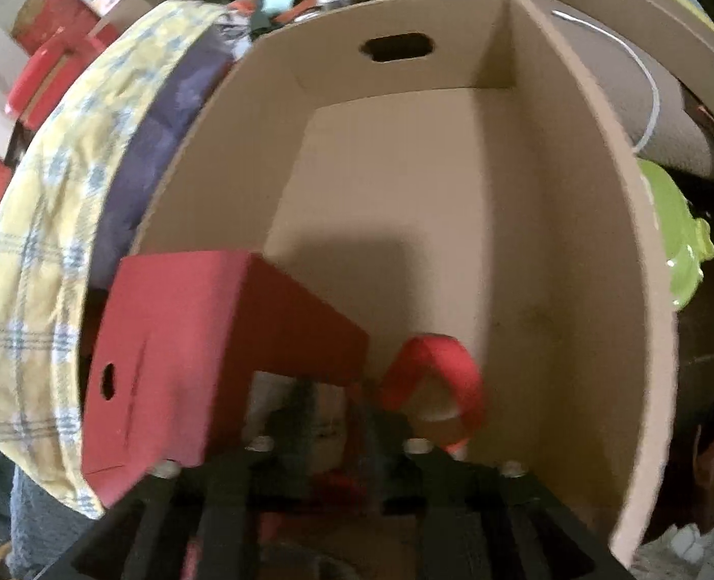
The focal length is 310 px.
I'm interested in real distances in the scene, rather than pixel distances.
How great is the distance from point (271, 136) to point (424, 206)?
0.14 m

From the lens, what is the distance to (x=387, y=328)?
189 mm

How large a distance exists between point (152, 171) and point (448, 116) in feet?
0.77

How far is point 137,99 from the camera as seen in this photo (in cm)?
12.9

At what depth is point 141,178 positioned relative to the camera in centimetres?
15.1

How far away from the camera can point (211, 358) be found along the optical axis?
7.5 centimetres

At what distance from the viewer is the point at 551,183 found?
163 mm

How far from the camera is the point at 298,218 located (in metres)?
0.24

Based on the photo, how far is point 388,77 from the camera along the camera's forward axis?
0.25m

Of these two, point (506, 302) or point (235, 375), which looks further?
point (506, 302)

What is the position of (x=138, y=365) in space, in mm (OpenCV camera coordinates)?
(-73, 25, 85)

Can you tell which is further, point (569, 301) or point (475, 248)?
point (475, 248)

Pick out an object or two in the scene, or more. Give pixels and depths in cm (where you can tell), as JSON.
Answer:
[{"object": "red paper box", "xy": [180, 352], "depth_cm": 7.9}, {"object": "cardboard box", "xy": [597, 271]}]

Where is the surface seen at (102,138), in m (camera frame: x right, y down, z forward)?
(-0.138, -0.086, 0.114)

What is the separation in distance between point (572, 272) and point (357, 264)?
13.6cm

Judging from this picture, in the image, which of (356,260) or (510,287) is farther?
(356,260)

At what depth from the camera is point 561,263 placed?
15.2 centimetres

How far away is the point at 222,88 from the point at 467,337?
0.24 meters
